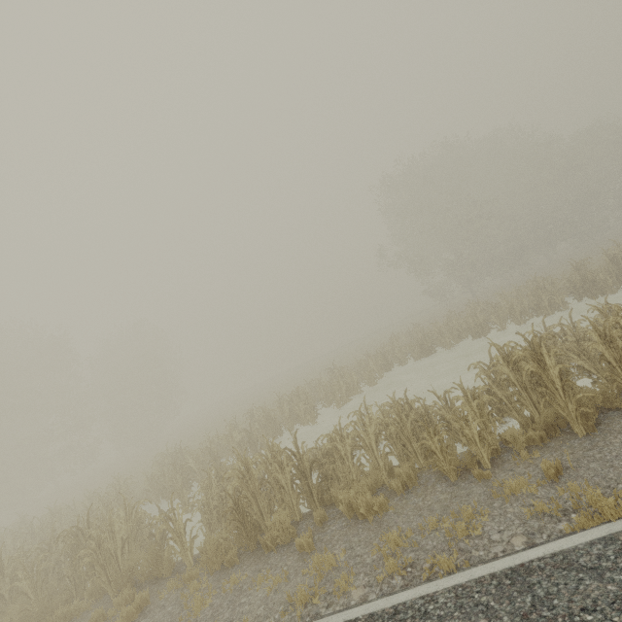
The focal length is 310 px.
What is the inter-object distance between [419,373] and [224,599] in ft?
49.3

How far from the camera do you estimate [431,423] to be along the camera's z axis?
8.30 m

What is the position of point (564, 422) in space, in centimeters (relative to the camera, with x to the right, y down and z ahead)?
(495, 218, 608)

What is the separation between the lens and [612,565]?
10.6 ft

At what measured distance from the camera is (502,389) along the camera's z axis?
24.2 feet

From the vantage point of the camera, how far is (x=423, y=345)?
63.5 ft

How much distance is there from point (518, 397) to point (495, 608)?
14.7 ft

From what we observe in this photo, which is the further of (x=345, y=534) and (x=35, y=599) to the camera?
(x=35, y=599)

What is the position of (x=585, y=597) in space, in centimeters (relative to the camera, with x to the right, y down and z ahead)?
(268, 280, 304)

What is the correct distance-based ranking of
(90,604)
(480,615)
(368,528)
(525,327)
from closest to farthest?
(480,615) < (368,528) < (90,604) < (525,327)

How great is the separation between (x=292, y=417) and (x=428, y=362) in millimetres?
9218

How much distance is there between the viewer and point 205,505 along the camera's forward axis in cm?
940

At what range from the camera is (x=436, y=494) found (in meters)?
5.87

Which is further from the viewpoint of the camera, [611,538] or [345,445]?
[345,445]

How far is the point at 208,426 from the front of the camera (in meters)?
30.4

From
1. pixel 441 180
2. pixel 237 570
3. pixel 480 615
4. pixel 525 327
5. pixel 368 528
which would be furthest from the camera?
pixel 441 180

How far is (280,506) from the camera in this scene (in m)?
7.45

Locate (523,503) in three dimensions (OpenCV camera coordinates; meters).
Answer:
(3.24, 2.94, 4.75)

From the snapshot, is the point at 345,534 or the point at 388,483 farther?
the point at 388,483
